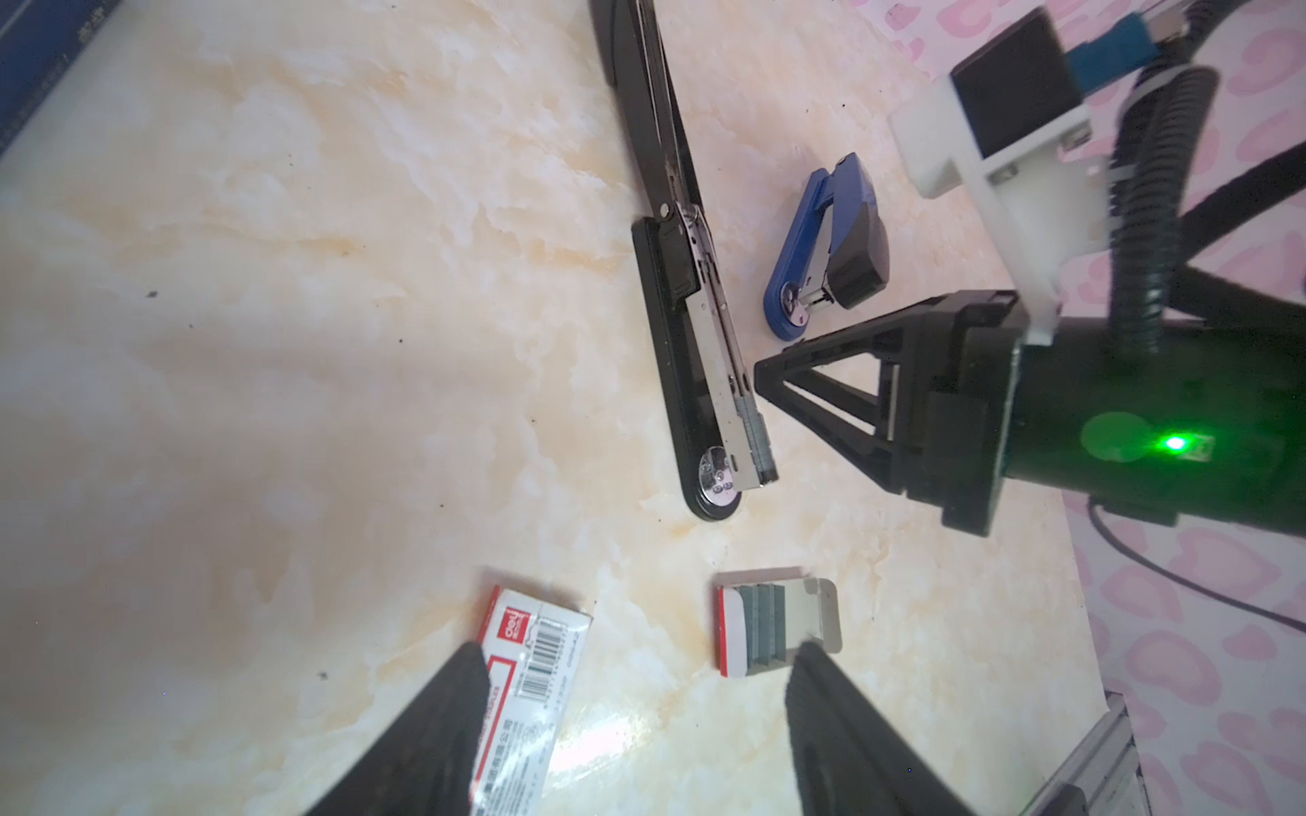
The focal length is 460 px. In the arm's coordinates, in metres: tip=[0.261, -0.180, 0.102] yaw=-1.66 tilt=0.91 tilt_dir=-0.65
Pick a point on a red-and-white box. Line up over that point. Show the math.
Red-and-white box: at (532, 633)
Going straight down, the gripper lands at: (497, 616)
Error right in the picture ≈ 0.014 m
Error up in the picture ≈ -0.007 m
Picture right, in the arm's axes = (cos(yaw), sin(yaw)) = (cos(-1.66), sin(-1.66)) = (-0.089, -0.996)
Picture up, in the arm's axes = (-sin(yaw), cos(yaw)) = (0.996, -0.089)
Move = error right · picture right + error up · picture up = 0.014 · (-0.089, -0.996) + (-0.007) · (0.996, -0.089) = (-0.008, -0.013) m
Goal = tip + move = (0.261, -0.180) + (-0.008, -0.013) = (0.253, -0.193) m
Distance to move = √((-0.008)² + (-0.013)²) = 0.015 m
Lined up before the move (within 0.02 m)? 0.015 < 0.02, so yes
